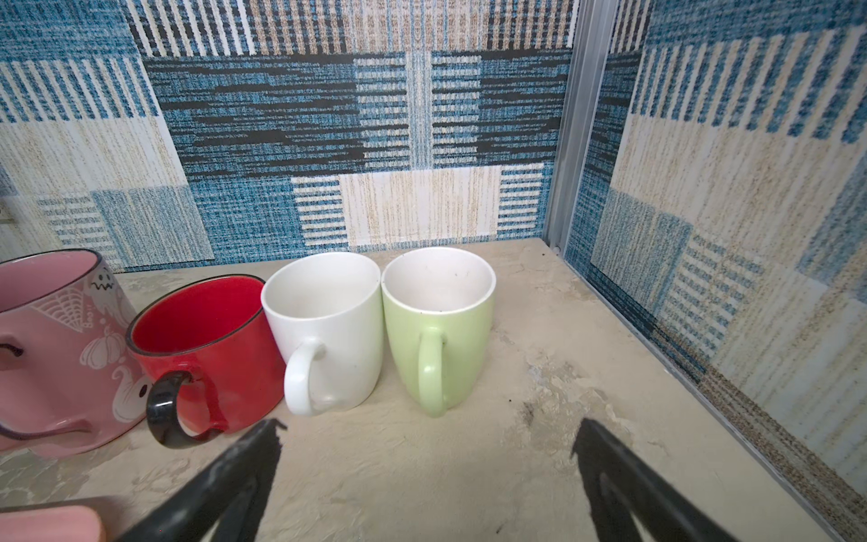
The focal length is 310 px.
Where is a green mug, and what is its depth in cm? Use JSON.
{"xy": [438, 323], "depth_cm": 18.6}
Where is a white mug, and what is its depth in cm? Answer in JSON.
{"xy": [328, 329], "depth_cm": 18.8}
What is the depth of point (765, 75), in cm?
23.4
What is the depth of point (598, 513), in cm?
8.4
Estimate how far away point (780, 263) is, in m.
0.24
